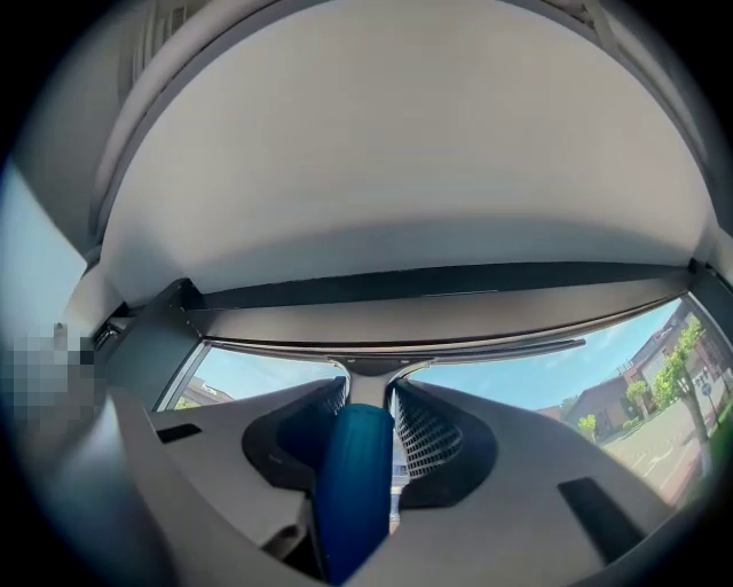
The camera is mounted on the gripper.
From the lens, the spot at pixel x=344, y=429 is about 0.07 m away.
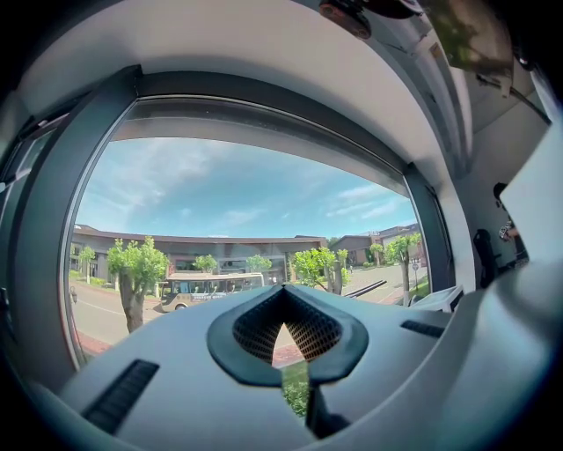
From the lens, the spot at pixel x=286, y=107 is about 0.39 m away.
